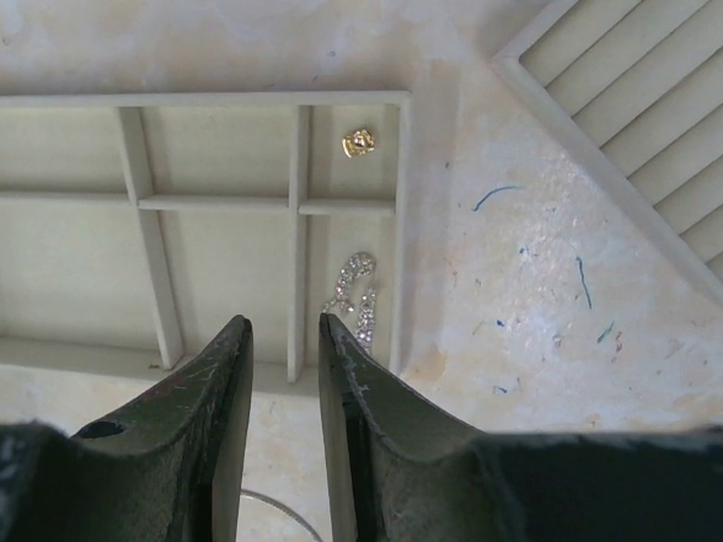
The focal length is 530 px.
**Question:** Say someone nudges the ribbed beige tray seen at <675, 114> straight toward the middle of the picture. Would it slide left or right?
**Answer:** left

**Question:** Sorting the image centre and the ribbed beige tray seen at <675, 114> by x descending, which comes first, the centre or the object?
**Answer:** the object

